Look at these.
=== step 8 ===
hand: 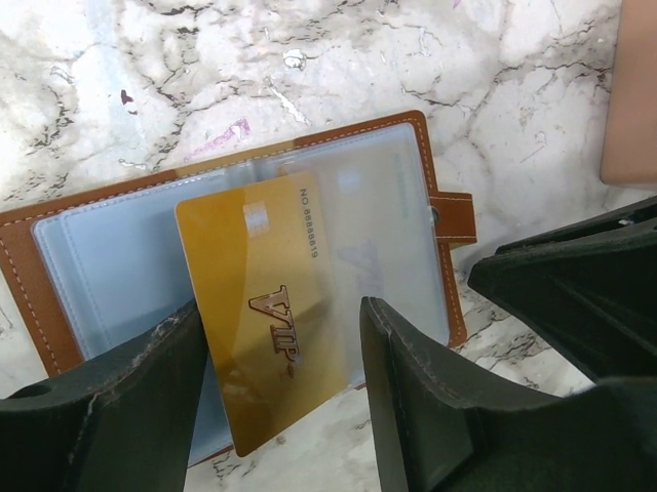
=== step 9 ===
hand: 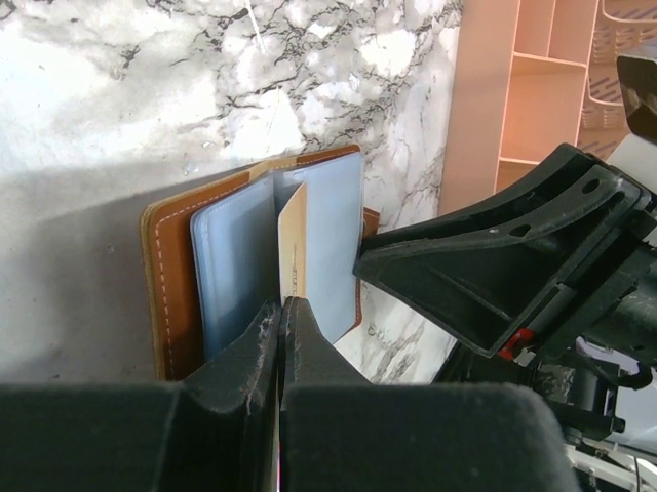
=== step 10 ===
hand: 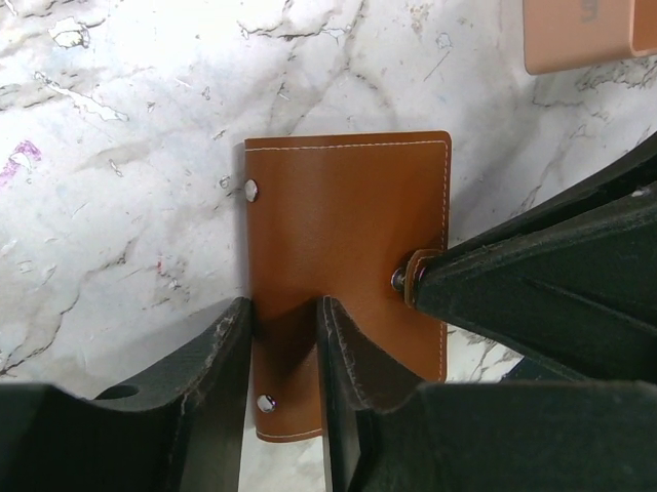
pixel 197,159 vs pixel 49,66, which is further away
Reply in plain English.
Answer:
Pixel 197,159 is more distant.
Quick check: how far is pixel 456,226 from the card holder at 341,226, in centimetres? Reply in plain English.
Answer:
Estimated: 7cm.
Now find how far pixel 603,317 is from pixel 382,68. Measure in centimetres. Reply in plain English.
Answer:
Roughly 11cm.
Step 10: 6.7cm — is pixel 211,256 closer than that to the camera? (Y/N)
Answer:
N
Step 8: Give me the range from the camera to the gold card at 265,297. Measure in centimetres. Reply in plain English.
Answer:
The depth is 14cm.
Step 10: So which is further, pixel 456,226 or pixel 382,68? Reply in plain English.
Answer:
Pixel 456,226, it's more distant.
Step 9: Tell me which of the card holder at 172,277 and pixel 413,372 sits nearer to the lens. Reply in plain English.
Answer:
The card holder at 172,277 is closer to the camera.
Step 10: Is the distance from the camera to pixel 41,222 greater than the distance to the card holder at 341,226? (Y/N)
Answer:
N
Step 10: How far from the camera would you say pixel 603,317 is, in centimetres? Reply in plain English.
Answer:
Looks like 13cm.
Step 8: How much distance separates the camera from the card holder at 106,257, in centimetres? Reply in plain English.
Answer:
Depth: 14cm.
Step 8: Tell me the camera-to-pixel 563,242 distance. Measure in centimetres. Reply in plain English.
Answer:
Pixel 563,242 sits about 17cm away.
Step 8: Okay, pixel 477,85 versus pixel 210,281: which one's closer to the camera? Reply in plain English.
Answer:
Looks like pixel 210,281.
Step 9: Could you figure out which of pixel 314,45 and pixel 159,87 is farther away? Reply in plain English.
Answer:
Pixel 314,45, I'd say.
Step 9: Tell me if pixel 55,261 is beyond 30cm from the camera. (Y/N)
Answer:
N
